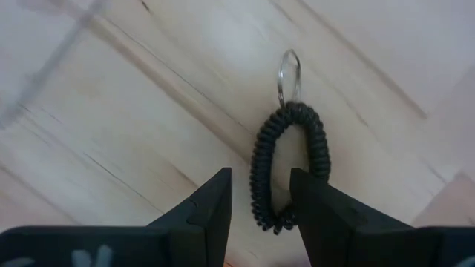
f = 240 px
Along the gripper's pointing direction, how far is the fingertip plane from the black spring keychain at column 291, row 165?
0.5 cm.
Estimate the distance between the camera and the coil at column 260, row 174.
10.9 cm.
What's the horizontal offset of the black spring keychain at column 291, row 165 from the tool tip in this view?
Right 1.4 cm.
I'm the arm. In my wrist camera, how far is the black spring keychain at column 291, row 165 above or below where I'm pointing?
Up 0.3 cm.
